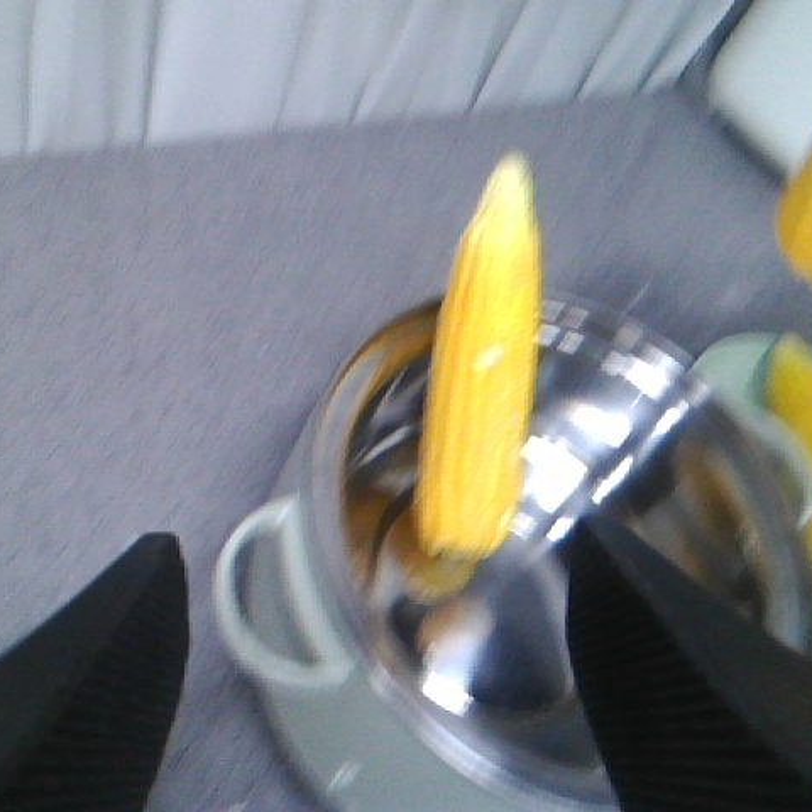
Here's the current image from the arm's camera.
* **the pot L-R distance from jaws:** Right 0.013 meters.
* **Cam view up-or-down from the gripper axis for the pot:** Down.
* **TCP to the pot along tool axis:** 0.131 meters.
